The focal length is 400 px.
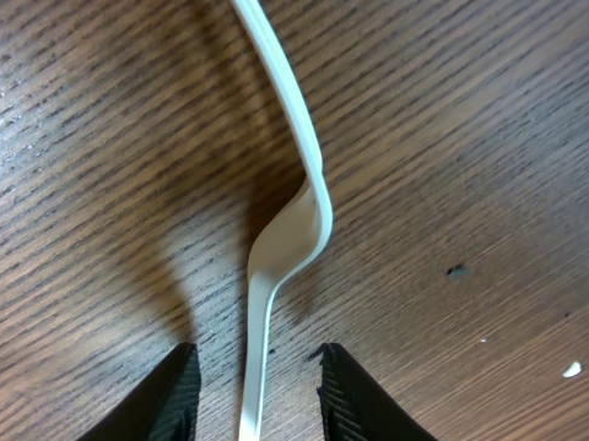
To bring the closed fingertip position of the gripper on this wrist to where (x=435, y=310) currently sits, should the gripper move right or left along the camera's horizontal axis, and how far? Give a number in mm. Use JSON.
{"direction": "right", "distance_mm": 51}

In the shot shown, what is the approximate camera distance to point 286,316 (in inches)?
4.26

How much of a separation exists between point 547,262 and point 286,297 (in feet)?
0.271

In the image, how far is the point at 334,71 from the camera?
8.3cm

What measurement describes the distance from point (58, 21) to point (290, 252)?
0.066 meters

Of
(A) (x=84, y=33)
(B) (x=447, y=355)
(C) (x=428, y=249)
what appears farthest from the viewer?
(B) (x=447, y=355)

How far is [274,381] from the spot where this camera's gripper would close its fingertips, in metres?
0.028

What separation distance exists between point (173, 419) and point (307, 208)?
0.051m

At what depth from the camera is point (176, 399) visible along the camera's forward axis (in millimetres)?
71

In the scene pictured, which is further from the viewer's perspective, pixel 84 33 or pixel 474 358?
pixel 474 358

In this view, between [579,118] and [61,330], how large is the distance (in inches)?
5.46

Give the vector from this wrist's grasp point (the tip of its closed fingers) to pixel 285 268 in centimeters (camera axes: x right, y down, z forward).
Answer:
(0.6, -2.2, 0.4)

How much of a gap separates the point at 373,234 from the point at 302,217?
0.070 feet

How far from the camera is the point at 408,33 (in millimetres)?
83

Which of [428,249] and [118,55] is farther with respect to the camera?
[428,249]

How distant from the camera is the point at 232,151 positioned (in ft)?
0.274

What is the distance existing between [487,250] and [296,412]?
0.076m

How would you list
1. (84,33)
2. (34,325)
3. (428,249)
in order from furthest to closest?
(428,249), (34,325), (84,33)

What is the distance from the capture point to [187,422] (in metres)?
0.082

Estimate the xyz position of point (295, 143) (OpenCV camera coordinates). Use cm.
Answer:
(0.0, -1.7, 8.6)

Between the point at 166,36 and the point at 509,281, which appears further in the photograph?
the point at 509,281

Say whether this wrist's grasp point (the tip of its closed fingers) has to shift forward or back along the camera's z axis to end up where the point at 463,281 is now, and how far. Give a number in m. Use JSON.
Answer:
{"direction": "forward", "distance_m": 0.026}

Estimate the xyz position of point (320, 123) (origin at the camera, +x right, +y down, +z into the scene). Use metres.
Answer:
(0.006, -0.021, 0.087)

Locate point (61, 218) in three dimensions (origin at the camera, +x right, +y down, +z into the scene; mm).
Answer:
(-49, 0, 80)

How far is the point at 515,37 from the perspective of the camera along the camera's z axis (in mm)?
90

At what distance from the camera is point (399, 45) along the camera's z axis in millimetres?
84

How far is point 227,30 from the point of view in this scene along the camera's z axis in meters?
0.073
